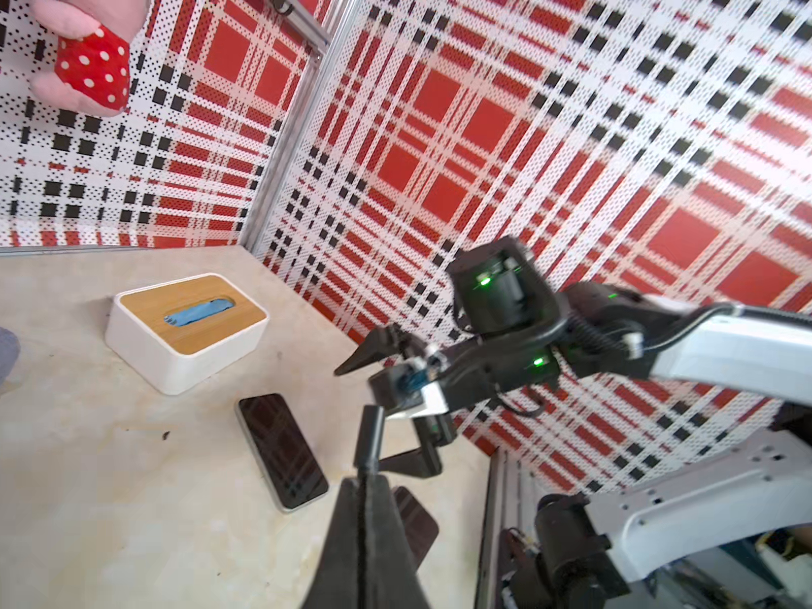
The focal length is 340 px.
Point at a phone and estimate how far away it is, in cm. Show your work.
Location: (297, 480)
Opposite edges: (253, 397), (307, 502)
Span in the image = √((307 - 253)² + (502 - 397)²) = 118 px
Physical span ≈ 14.5 cm
Distance = focal length · physical span / span in the image = 340 · 14.5 / 118 = 41.8 cm
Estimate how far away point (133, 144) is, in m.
0.55
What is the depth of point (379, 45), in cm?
69.2
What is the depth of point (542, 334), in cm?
29.7
